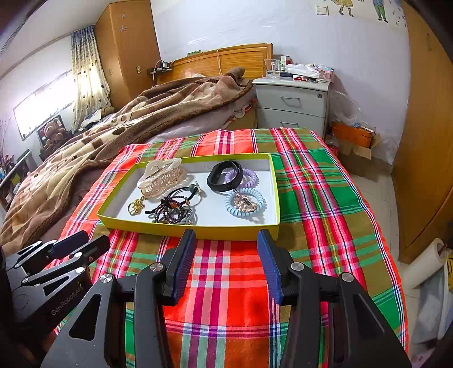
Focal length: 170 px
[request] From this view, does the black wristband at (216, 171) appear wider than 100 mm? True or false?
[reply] False
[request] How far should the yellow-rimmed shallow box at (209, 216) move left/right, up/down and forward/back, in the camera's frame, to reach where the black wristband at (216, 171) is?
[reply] 6 mm to the right, then 68 mm up, then 50 mm forward
